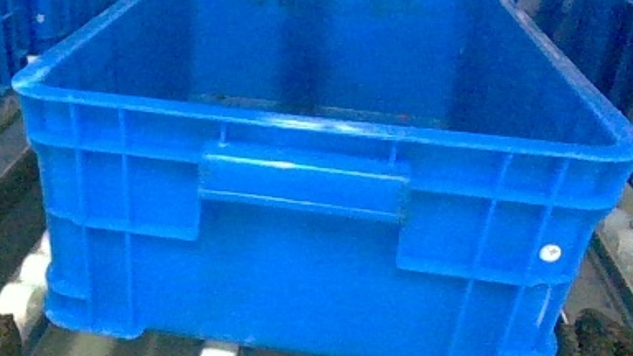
Operator: In this picture, the large blue crate located at (327, 152) is left of the gripper or right?
Robot: Right
Operator: For this image, determine the depth of the large blue crate located at (327, 152). Report lengths in centimeters.
Robot: Approximately 32.9 centimetres
